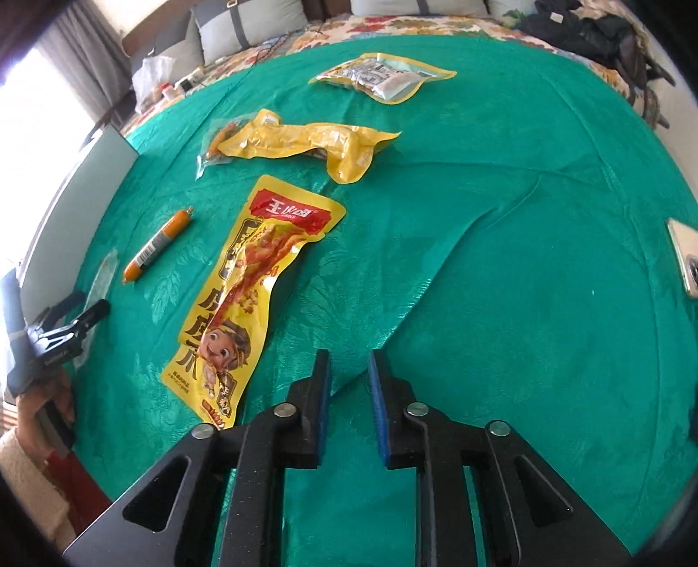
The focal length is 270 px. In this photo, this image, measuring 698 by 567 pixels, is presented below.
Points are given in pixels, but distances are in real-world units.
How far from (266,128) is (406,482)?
0.26 m

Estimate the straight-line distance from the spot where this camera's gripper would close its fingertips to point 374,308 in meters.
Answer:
0.03

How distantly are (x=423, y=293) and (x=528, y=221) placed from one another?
3.11 inches

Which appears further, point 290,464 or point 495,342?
point 495,342

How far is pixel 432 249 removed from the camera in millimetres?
134

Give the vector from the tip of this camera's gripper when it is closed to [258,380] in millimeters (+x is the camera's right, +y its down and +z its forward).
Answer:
(-46, 11, 1)

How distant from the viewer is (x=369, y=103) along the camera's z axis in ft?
0.67

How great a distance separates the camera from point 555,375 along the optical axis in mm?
94

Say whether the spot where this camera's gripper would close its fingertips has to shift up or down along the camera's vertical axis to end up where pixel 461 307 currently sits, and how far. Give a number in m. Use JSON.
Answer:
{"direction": "up", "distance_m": 0.028}

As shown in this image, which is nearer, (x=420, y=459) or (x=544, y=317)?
(x=420, y=459)

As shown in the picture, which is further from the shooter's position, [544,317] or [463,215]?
[463,215]

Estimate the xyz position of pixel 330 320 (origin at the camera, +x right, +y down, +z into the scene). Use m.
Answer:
(-0.007, 0.016, 0.133)

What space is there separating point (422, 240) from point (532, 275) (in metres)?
0.06

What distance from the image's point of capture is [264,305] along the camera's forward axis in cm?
14.0

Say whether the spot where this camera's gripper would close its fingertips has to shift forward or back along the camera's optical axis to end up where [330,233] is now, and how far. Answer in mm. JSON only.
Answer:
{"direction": "forward", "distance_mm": 24}

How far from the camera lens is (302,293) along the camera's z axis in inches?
5.63

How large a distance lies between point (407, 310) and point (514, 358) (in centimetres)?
5.7

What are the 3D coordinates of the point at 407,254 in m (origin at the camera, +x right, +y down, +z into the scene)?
(0.033, -0.018, 0.137)

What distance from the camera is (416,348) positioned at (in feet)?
0.39

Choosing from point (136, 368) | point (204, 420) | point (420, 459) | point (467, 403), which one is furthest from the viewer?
point (136, 368)

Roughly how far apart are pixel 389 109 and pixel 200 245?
0.19 metres

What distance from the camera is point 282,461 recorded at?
0.214 feet

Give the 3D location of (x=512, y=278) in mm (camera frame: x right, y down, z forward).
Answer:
(85, -5, 117)

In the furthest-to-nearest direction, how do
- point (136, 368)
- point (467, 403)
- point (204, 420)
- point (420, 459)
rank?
point (136, 368)
point (204, 420)
point (467, 403)
point (420, 459)

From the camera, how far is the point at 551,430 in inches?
3.32

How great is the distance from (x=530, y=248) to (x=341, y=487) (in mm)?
154

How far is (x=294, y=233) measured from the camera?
0.517ft
